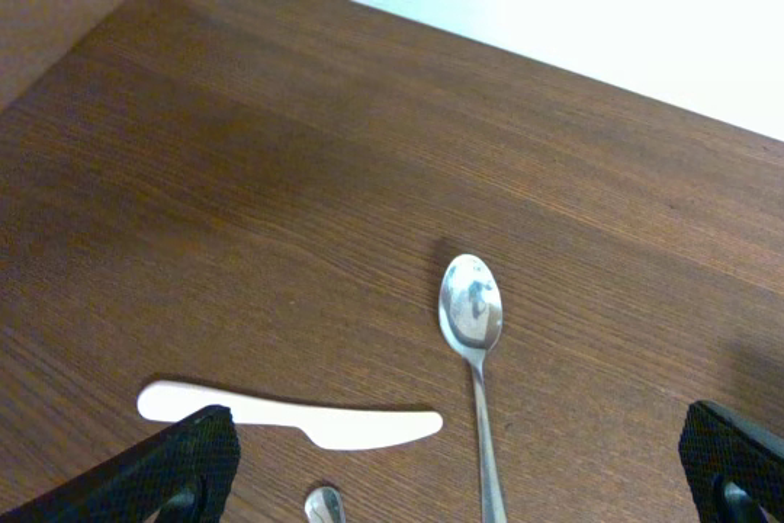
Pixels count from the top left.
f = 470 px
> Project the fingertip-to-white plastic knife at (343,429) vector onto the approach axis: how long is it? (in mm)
134 millimeters
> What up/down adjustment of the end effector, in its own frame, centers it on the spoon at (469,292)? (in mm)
75 millimeters down
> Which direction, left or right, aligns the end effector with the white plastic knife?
Left
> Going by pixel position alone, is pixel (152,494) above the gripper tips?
No
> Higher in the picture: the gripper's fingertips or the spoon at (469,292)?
The spoon at (469,292)
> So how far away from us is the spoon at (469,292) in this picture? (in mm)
296 millimeters
